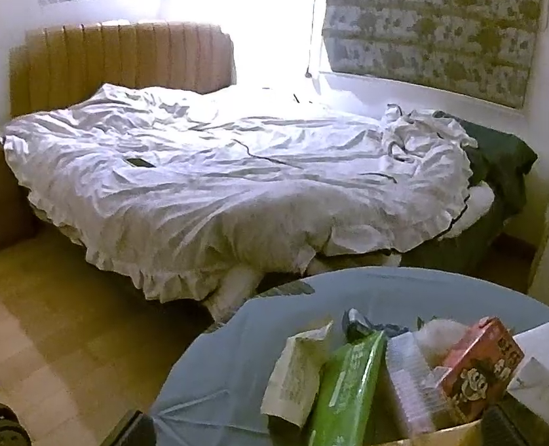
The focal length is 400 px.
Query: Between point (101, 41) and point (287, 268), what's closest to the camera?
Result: point (287, 268)
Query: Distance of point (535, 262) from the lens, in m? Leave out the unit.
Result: 0.82
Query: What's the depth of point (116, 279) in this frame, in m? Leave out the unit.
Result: 1.45
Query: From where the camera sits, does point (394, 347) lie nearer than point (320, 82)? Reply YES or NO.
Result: YES
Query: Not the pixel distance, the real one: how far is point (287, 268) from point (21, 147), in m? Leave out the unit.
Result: 1.56
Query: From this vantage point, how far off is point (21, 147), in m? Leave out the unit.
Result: 1.59
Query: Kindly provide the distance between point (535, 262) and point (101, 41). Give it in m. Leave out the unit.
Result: 2.36
